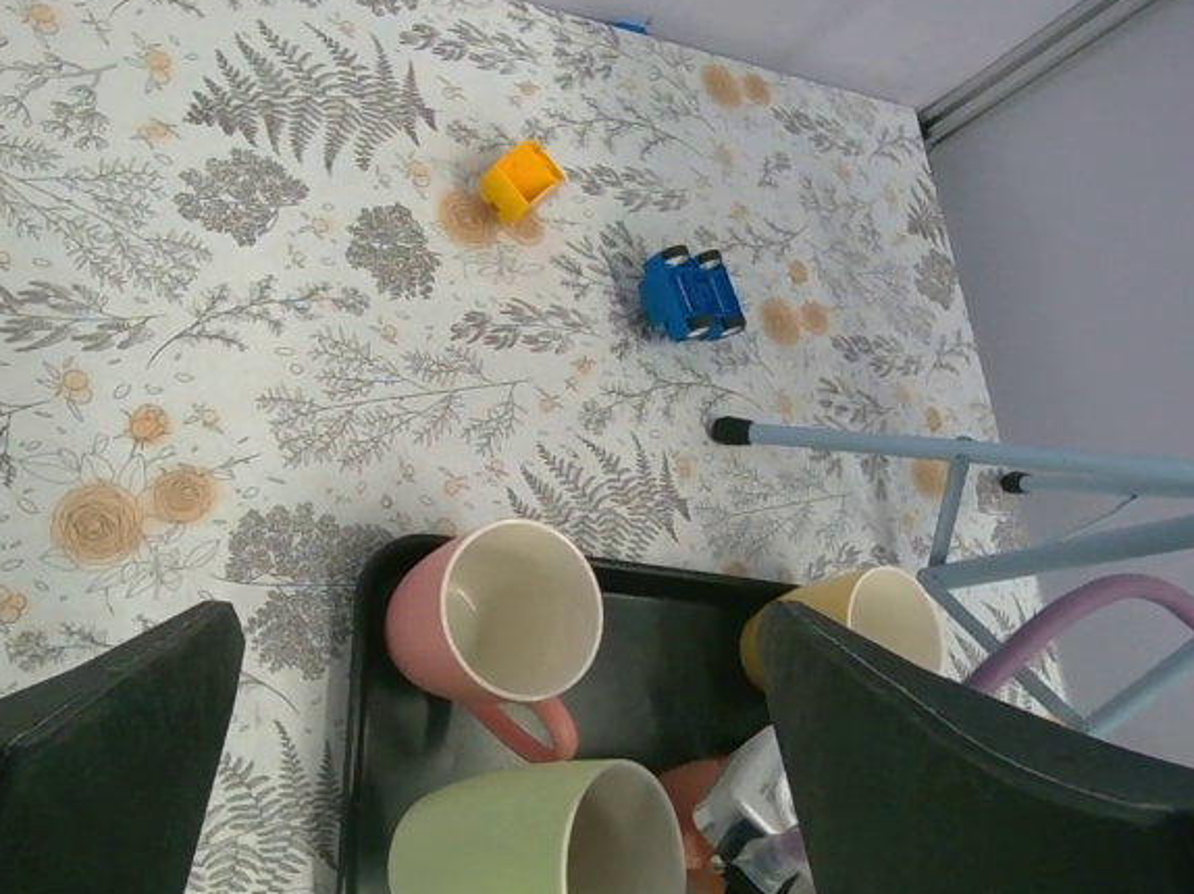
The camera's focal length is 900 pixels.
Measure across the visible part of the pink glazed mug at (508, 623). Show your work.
True size ≈ 8.8 cm
Endpoints: (420, 563), (583, 675)
Size in the image = √((583 − 420)² + (675 − 563)²) = 198 px
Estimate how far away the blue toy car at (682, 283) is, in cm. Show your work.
True size ≈ 6.5 cm
Endpoints: (669, 247), (704, 340)
Size in the image = √((704 − 669)² + (340 − 247)²) = 99 px
Distance = focal length × true size ÷ size in the image = 900 × 6.5 ÷ 99 = 59.1 cm
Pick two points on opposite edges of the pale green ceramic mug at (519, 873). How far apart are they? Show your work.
True size ≈ 11.9 cm
Endpoints: (390, 873), (683, 873)
Size in the image = 683 − 390 = 293 px
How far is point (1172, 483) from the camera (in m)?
0.47
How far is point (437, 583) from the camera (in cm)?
38.6
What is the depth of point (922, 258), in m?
0.80
